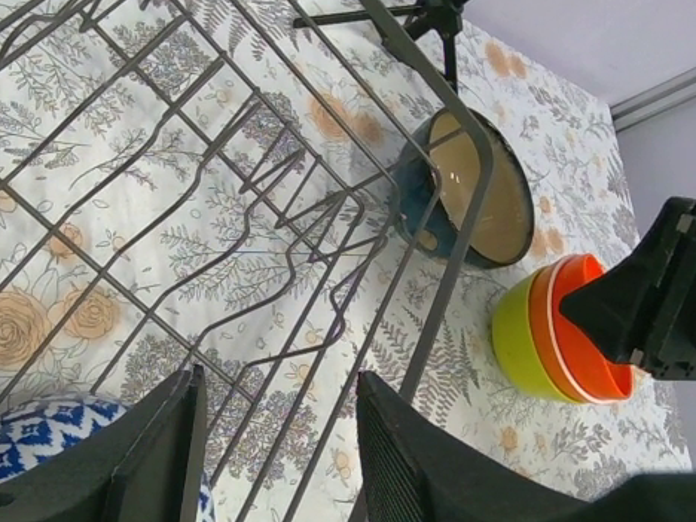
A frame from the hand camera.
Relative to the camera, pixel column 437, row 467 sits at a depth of 3.4 inches.
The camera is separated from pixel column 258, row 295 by 15.4 inches.
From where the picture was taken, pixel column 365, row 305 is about 17.9 inches away.
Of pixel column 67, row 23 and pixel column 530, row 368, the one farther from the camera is pixel column 530, row 368.
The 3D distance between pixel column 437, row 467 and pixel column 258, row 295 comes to 12.3 inches.
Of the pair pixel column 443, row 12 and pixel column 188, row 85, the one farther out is pixel column 443, row 12.
